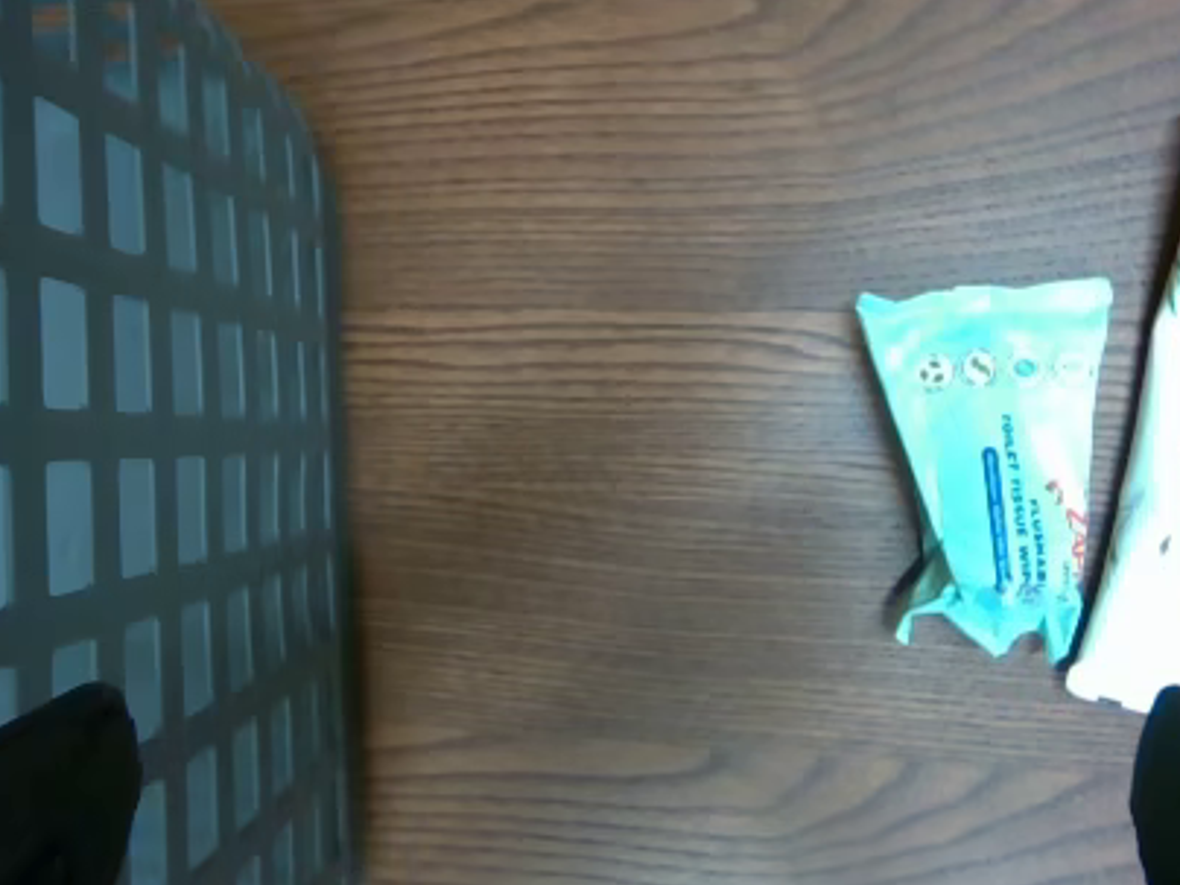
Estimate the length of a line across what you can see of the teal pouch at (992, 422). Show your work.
Real size ≈ 12.2 cm
Opposite edges: (983, 286), (1007, 650)
Apparent size = sqrt((1007 - 983)^2 + (650 - 286)^2) = 365 px
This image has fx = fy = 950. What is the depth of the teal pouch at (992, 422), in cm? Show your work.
Depth = focal length * real size / apparent size = 950 * 12.2 / 365 = 31.8 cm
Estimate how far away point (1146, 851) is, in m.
0.092
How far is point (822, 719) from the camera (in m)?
0.348
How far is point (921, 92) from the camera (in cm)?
34.9
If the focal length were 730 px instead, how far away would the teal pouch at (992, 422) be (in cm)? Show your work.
Depth = focal length * real size / apparent size = 730 * 12.2 / 365 = 24.4 cm
